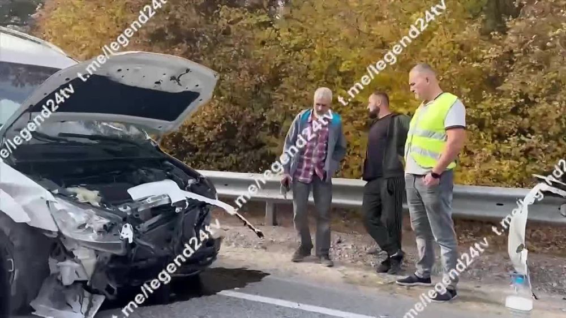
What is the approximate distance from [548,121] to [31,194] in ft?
18.5

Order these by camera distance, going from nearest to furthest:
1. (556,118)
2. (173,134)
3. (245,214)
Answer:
(556,118) < (245,214) < (173,134)

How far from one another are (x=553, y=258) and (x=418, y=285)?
6.08ft

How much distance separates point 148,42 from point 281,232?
4.17 m

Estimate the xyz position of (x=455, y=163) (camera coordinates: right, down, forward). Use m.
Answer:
(1.35, 0.04, 4.39)

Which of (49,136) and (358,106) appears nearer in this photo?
(49,136)

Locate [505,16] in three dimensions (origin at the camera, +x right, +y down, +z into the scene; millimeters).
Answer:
(2881, -1849, 7242)

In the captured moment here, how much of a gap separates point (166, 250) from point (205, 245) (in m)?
0.52

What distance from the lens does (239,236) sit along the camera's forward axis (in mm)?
6332

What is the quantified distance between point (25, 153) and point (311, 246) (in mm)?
2801

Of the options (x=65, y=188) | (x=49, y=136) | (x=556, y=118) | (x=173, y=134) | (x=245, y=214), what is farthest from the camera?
(x=173, y=134)

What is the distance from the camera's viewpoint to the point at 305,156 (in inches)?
209

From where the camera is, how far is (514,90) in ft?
21.7

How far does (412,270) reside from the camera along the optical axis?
5145 mm

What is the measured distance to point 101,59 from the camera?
3.44m

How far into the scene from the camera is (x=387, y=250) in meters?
5.05

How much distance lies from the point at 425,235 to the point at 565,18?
3.68m

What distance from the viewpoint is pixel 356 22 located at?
290 inches

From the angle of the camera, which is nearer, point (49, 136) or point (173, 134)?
point (49, 136)

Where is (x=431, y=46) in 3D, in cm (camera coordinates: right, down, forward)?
(185, -140, 699)

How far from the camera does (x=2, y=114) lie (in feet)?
12.4

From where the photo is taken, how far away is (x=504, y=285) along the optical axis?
469cm

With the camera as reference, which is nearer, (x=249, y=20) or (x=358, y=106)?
(x=358, y=106)
